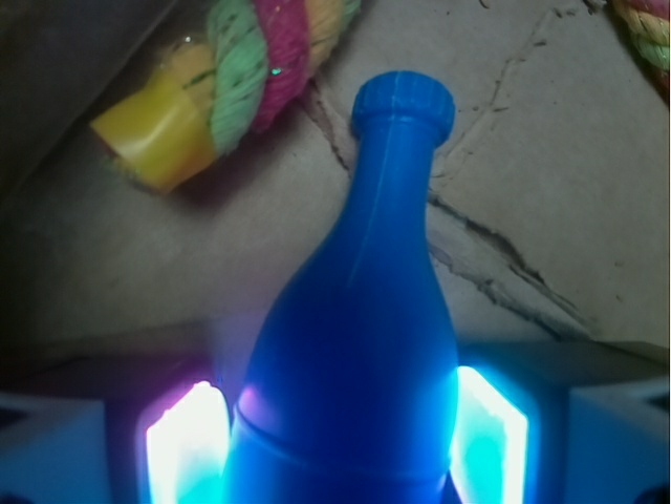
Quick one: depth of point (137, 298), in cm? Around 8.6cm.
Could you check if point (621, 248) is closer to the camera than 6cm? No
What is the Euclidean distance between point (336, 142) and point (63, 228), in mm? They're about 73mm apart.
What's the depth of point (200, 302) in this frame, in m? The depth is 0.087m.
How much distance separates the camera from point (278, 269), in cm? It's about 8.7cm away.
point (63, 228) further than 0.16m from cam No
